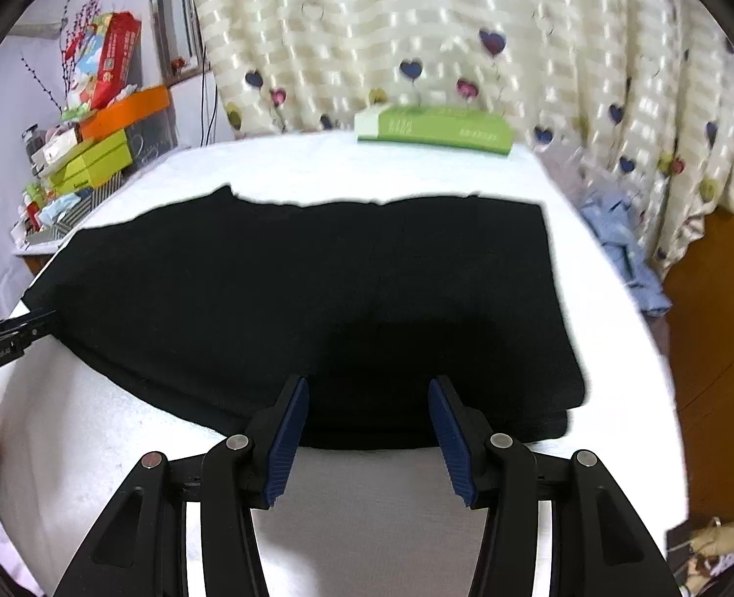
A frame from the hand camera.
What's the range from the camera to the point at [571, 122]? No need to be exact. 45 centimeters.
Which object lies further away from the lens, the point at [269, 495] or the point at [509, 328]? The point at [509, 328], I'd say.
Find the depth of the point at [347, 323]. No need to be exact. Roughly 15 centimeters from the viewpoint.
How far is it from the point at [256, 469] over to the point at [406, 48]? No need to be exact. I'd say 65 centimeters.
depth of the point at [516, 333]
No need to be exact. The depth is 14 centimeters.
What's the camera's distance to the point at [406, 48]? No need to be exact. Estimated at 43 centimeters.
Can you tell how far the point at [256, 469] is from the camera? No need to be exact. Approximately 7 centimeters.
